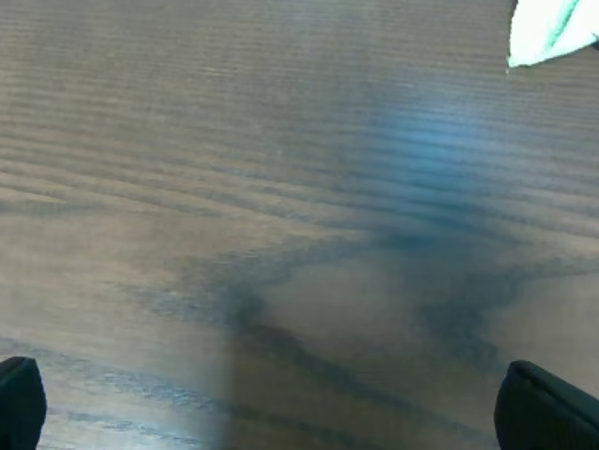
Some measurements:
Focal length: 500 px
**What distance separates the spot at pixel (211,293) from the camera? A rough figure will do.**
21 cm

**Can you tell how far the spot at pixel (586,75) is from the camera? A rough figure will do.**
24 cm

**Estimate, in the real 3D scene, the distance from the spot at pixel (223,435) to the spot at pixel (211,293). A rough figure will do.**
6 cm

**Less than 50 cm from the camera: is that where the spot at pixel (347,57) is?**
Yes

**Which one is less deep in the scene, the spot at pixel (223,435) or the spot at pixel (323,115)?**
The spot at pixel (223,435)

